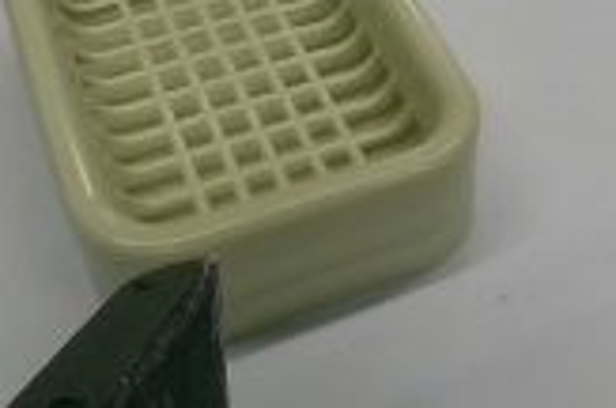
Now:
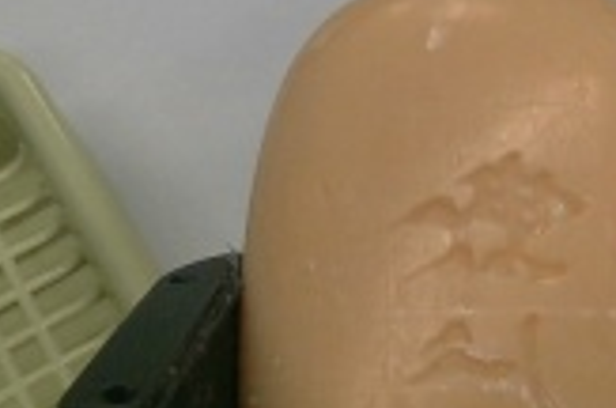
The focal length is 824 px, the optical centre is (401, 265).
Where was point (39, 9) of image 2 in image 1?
out of view
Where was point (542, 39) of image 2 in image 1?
out of view
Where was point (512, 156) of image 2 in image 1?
out of view
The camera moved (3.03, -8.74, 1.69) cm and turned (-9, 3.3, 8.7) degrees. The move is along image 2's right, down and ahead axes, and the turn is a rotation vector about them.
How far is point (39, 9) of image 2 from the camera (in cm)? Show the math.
Match in image 1: out of view, so can't triangulate
Depth ≈ 22.5 cm
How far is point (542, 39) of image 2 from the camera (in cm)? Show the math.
Match in image 1: out of view, so can't triangulate
Depth ≈ 8.5 cm
